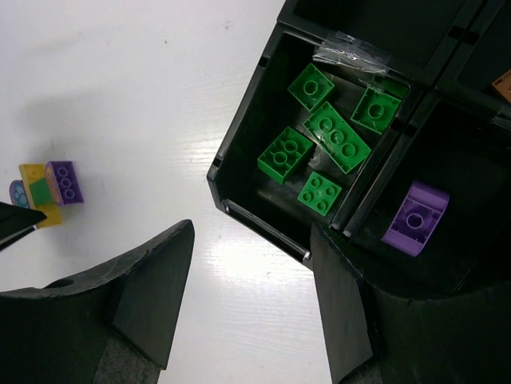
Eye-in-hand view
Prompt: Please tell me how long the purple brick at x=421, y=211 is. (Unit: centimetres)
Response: 5.8 cm.

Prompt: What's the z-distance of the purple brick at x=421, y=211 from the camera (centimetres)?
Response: 25.9 cm.

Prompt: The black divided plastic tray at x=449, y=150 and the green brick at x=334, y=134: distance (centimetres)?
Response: 9.9 cm.

